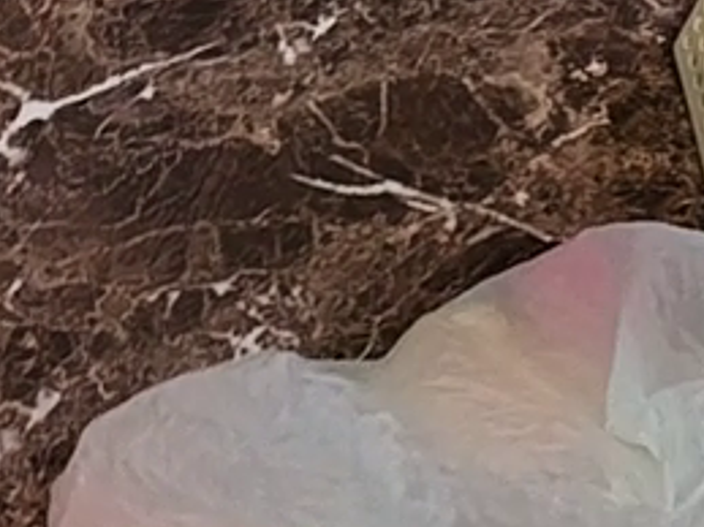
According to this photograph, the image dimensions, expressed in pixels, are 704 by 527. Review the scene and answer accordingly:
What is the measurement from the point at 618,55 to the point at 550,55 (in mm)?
45

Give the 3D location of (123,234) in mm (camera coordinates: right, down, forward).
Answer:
(-103, -11, 414)

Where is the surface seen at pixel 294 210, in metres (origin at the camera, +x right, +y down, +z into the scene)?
(-0.027, -0.025, 0.436)

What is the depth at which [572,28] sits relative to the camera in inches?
20.66

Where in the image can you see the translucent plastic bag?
[618,416]

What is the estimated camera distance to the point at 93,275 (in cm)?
40.3

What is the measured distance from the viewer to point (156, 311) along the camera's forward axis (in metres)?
0.401

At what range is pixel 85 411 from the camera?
1.230 ft

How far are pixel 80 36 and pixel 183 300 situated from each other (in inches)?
6.25

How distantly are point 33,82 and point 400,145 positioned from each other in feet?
0.616

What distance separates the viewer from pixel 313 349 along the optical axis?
0.405 metres

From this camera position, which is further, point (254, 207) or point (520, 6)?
point (520, 6)

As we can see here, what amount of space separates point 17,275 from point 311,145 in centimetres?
15.5

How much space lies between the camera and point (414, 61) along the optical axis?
0.491 metres

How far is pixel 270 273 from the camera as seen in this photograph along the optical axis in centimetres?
41.9

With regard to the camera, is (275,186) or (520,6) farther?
(520,6)

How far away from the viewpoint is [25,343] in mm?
383
